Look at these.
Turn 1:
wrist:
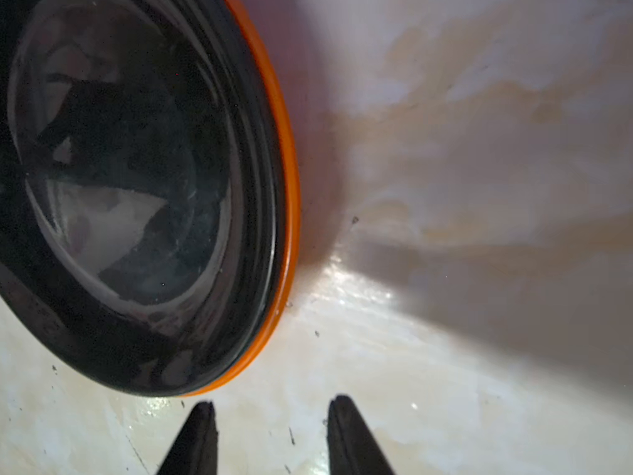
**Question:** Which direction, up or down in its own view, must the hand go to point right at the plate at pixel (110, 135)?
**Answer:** up

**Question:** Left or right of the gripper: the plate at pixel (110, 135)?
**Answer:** left

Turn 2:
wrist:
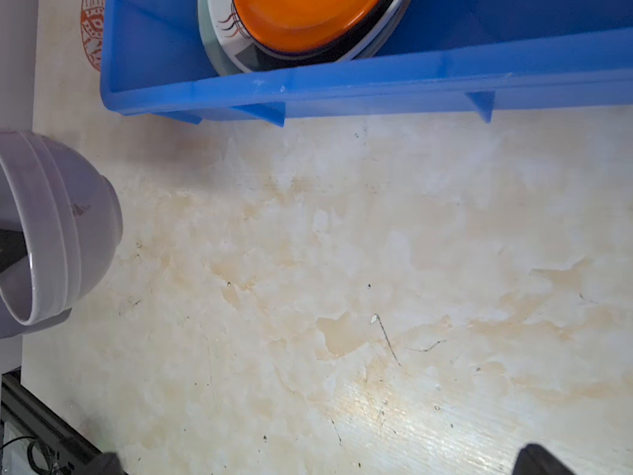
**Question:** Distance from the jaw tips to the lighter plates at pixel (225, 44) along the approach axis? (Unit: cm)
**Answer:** 26.9

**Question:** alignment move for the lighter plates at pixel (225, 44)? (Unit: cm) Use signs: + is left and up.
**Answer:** (+6.7, +7.6)

